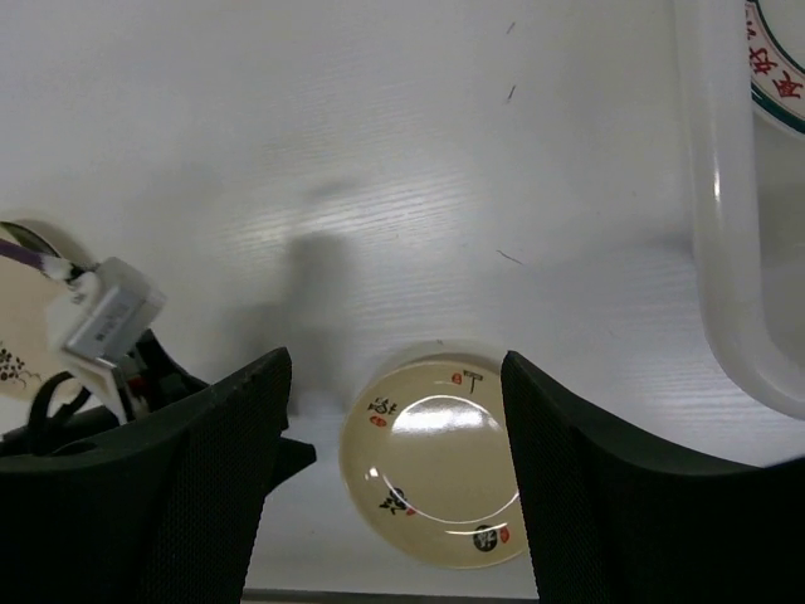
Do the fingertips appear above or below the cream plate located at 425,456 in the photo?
above
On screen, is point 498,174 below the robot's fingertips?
no
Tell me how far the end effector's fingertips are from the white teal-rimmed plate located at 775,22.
approx. 27 cm
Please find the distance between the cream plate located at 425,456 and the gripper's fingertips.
approx. 22 cm
